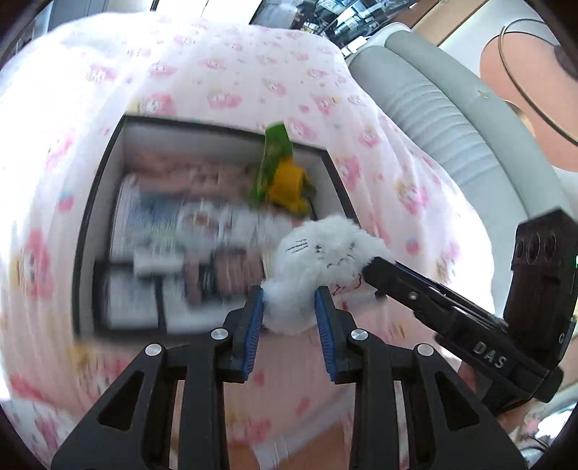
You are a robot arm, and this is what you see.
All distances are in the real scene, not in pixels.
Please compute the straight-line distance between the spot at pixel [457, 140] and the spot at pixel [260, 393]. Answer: 95.5 cm.
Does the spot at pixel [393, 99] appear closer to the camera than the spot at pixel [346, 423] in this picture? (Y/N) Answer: N.
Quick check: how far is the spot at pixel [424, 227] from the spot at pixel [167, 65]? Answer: 73.0 cm.
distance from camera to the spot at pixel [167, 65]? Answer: 38.0 cm.
